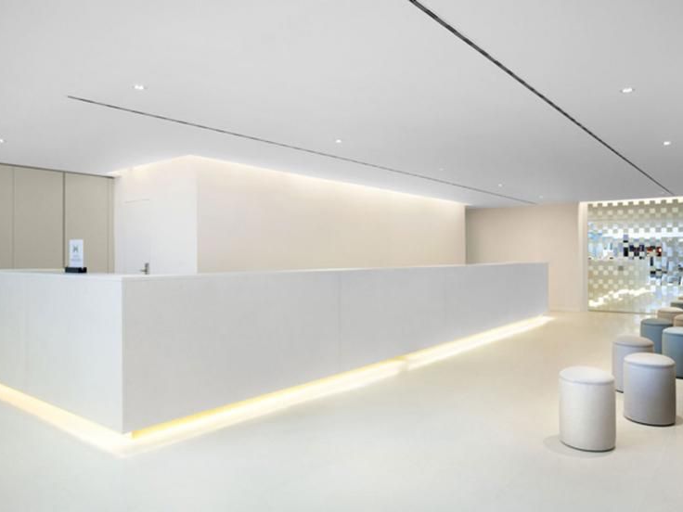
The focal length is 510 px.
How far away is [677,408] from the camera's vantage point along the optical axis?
5154 mm

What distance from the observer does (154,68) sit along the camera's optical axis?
4200 mm

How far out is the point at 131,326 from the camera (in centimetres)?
440

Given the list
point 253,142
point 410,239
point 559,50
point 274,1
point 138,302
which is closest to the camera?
point 274,1

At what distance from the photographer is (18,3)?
10.4ft

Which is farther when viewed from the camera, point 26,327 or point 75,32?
point 26,327

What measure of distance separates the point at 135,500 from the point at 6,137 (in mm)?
5274

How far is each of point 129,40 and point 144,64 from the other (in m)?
0.45

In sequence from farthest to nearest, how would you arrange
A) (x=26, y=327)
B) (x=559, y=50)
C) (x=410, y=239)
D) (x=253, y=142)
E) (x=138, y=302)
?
(x=410, y=239) > (x=253, y=142) > (x=26, y=327) > (x=138, y=302) > (x=559, y=50)

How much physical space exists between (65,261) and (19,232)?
2.73ft

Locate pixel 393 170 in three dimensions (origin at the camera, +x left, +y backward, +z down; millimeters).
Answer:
(-908, -8966, -1502)

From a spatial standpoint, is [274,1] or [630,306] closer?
[274,1]

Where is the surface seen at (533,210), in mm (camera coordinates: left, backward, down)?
(-5595, -14741, -1340)

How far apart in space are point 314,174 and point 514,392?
5324 mm

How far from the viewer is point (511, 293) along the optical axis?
1063 cm

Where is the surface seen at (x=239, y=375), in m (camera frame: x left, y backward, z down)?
(1.01, -5.19, 1.19)

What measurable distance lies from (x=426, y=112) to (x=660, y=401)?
3.61m

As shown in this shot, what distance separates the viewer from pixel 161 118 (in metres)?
5.67

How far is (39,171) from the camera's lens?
347 inches

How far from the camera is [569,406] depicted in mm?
4135

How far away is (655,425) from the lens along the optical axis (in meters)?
4.65

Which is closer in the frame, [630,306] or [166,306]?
[166,306]

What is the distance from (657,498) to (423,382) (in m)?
3.30
